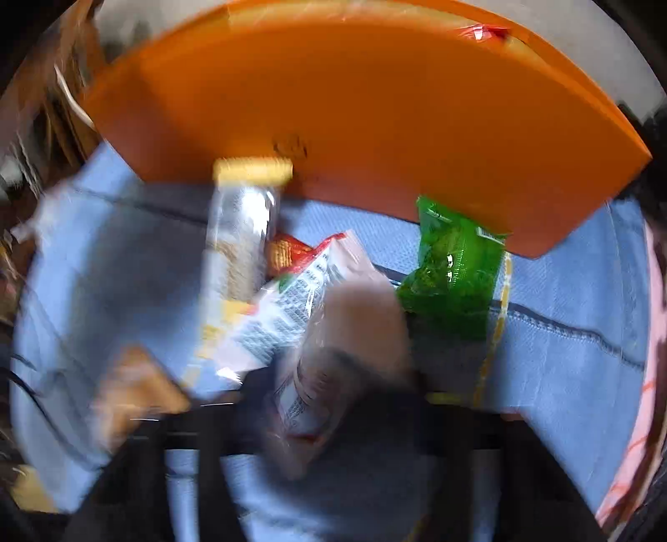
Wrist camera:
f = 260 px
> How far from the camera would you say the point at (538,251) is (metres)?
approximately 0.124 m
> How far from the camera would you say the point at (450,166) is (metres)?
approximately 0.094 m
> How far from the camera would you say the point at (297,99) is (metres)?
approximately 0.081 m
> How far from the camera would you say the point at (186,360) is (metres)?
approximately 0.132 m
